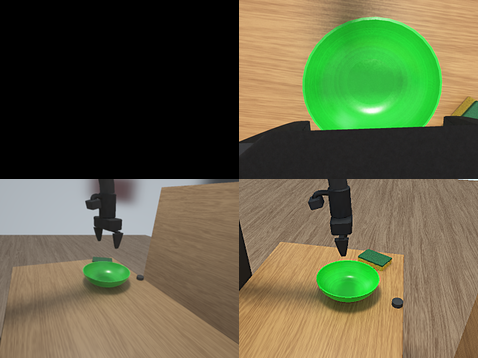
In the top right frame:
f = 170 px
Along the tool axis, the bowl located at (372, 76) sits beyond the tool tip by 16.0 centimetres.
